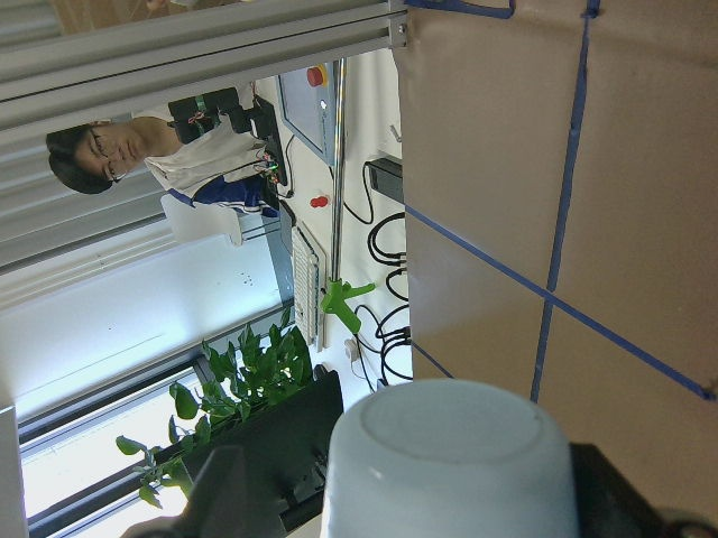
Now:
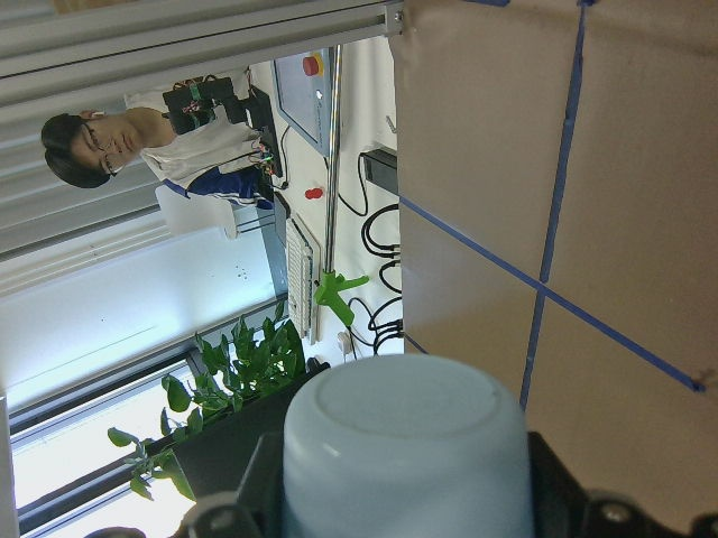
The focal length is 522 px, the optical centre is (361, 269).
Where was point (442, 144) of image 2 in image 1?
[447, 153]
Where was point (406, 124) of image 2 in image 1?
[411, 134]
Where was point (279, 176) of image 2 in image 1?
[284, 185]
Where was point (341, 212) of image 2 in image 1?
[347, 220]
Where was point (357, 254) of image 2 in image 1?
[363, 263]
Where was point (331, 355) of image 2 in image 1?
[338, 362]
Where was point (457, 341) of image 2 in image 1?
[464, 349]
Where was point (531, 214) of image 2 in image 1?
[537, 223]
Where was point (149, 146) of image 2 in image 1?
[154, 154]
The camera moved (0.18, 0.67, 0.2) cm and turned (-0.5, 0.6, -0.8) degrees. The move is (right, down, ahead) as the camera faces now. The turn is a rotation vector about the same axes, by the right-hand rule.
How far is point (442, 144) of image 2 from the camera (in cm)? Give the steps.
Same point in image 1: (447, 153)
Lens distortion: small
Without the rotation = (447, 153) rotated by (0.5, -0.6, 0.8) degrees = (443, 150)
Shift in y = 150 - 144 = 6 px, too small to triangulate
Estimated depth: about 56.1 cm
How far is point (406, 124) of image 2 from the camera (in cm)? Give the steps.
Same point in image 1: (411, 134)
Lens distortion: small
Without the rotation = (411, 134) rotated by (0.5, -0.6, 0.8) degrees = (408, 130)
Shift in y = 130 - 124 = 6 px, too small to triangulate
Estimated depth: about 60.4 cm
